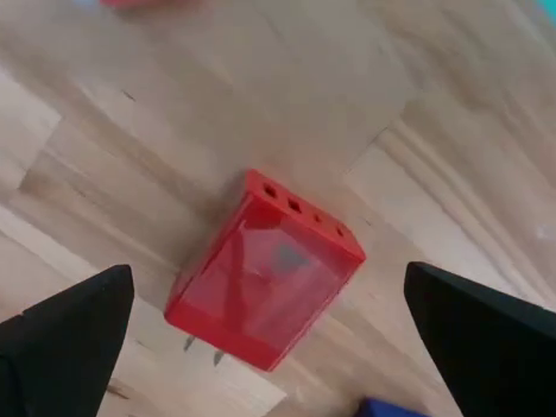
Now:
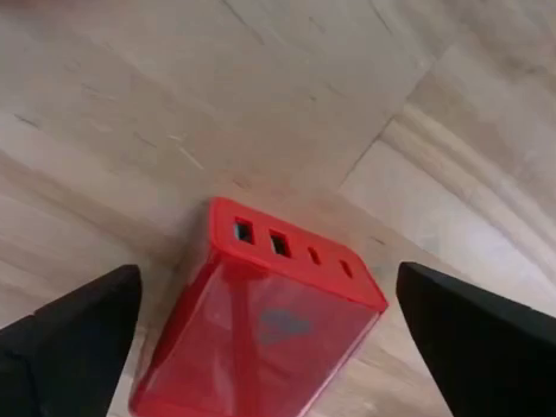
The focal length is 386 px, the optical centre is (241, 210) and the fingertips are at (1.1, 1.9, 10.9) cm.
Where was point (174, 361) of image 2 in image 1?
[199, 283]
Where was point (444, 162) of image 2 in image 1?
[424, 168]
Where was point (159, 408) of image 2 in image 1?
[185, 318]
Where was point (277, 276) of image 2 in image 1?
[288, 218]
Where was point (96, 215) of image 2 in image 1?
[161, 172]
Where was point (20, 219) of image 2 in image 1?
[106, 166]
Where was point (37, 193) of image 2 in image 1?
[122, 148]
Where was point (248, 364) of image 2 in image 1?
[255, 287]
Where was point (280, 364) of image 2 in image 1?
[283, 290]
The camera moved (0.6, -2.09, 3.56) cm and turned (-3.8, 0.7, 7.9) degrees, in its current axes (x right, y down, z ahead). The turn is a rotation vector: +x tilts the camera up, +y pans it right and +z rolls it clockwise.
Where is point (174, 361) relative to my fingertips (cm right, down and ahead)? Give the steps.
Match in image 1: (199, 283)
Lens distortion: small
Without the rotation = (199, 283) rotated by (3.8, -0.7, -7.9) degrees = (203, 262)
Shift in y = 262 - 361 = -99 px
Pixels from centre = 262 - 210 = 52 px
Depth = (focal length * move down - pixels from centre * move ahead) / shift = (386 * (-2.09) - 52 * 3.56) / (-99) = (-806.74 - 185.12) / (-99) = -991.86 / (-99) = 10.0 cm
Right of the camera = (x - centre x) * depth / focal length = (174 - 241) * 10.0 / 386 = -1.7 cm
Down from the camera = (y - centre y) * depth / focal length = (361 - 210) * 10.0 / 386 = 3.9 cm
Offset = (right, down, depth) - fingertips = (-1.7, 3.9, 10.0) - (1.1, 1.9, 10.9) = (-2.8, 2.0, -0.9) cm
Would closing now pinch that exact spot? maybe
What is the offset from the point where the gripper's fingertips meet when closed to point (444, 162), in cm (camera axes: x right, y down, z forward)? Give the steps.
Match in image 1: (424, 168)
Lens distortion: small
Without the rotation = (424, 168) rotated by (3.8, -0.7, -7.9) degrees = (411, 118)
Shift in y = 118 - 162 = -44 px
Pixels from centre = 118 - 210 = -92 px
Depth = (focal length * move down - pixels from centre * move ahead) / shift = (386 * (-2.09) - (-92) * 3.56) / (-44) = (-806.74 - (-327.52)) / (-44) = -479.22 / (-44) = 10.9 cm
Right of the camera = (x - centre x) * depth / focal length = (444 - 241) * 10.9 / 386 = 5.7 cm
Down from the camera = (y - centre y) * depth / focal length = (162 - 210) * 10.9 / 386 = -1.4 cm
Offset = (right, down, depth) - fingertips = (5.7, -1.4, 10.9) - (1.1, 1.9, 10.9) = (4.6, -3.3, 0.0) cm
Would closing now pinch that exact spot? no
